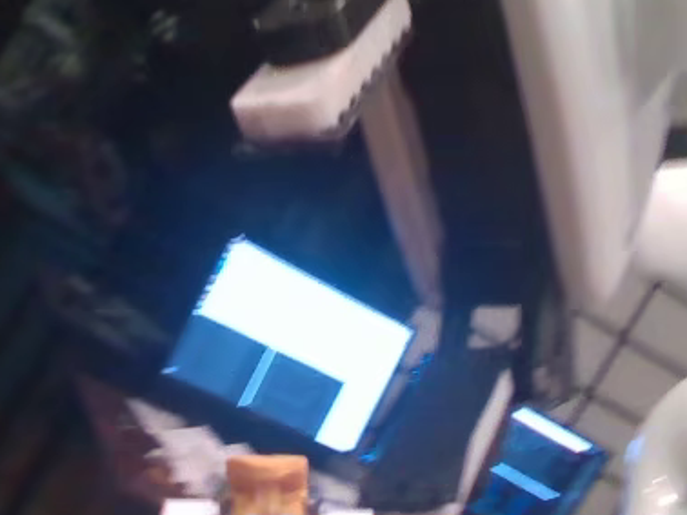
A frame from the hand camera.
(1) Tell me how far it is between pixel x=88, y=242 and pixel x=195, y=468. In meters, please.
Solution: roughly 1.31 metres
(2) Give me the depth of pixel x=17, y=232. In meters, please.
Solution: roughly 3.10 metres
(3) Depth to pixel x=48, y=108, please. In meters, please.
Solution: roughly 3.18 metres
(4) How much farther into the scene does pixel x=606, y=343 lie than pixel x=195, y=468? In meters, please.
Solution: roughly 1.14 metres
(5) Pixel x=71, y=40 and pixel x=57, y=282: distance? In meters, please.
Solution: roughly 0.79 metres
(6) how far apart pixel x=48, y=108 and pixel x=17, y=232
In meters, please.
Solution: roughly 0.37 metres
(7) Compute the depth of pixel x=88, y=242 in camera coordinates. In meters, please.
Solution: roughly 3.17 metres
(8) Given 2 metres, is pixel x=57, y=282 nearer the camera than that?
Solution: no
